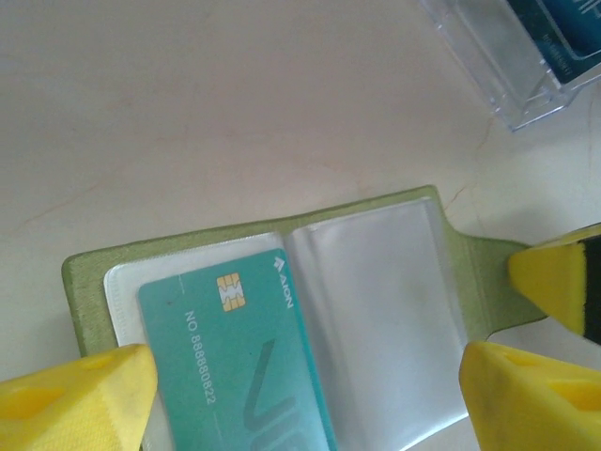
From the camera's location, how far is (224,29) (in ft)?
0.504

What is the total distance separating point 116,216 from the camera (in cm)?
12.6

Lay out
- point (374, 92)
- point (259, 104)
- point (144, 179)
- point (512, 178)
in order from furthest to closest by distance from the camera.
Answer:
1. point (512, 178)
2. point (374, 92)
3. point (259, 104)
4. point (144, 179)

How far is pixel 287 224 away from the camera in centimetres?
15.3

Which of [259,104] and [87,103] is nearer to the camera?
[87,103]

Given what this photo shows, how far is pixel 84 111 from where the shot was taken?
126 millimetres

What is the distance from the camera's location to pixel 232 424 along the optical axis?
0.115 m

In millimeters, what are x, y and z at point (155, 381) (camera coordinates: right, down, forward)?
(-38, 41, 96)

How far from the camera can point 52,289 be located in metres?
0.115

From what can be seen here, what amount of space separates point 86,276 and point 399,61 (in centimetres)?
17.6

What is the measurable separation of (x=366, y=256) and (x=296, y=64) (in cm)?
9.3

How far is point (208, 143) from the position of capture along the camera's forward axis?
0.471ft

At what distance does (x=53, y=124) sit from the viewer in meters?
0.122

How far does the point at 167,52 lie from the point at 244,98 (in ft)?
0.110

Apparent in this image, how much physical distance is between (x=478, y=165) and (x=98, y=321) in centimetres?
20.0

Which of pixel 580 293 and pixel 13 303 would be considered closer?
pixel 13 303

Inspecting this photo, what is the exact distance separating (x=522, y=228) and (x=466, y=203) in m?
0.047

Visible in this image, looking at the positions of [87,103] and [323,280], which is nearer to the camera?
[87,103]

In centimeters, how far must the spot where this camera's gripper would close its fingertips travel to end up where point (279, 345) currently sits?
3.4

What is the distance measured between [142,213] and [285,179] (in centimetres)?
5.8

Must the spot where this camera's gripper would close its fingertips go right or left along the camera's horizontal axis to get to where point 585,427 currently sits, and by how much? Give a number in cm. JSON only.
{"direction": "right", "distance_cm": 4.1}

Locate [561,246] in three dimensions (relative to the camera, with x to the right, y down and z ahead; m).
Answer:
(0.099, 0.008, 0.140)

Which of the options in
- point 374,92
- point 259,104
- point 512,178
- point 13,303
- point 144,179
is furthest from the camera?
point 512,178

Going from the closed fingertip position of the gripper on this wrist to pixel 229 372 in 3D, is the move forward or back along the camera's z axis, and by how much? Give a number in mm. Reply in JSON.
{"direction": "forward", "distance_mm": 23}

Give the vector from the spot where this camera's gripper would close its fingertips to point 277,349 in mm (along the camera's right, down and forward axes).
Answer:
(-10, 7, 32)

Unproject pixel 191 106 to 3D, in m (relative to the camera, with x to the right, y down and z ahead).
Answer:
(-0.043, -0.046, 0.143)

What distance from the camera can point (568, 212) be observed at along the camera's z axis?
0.241m
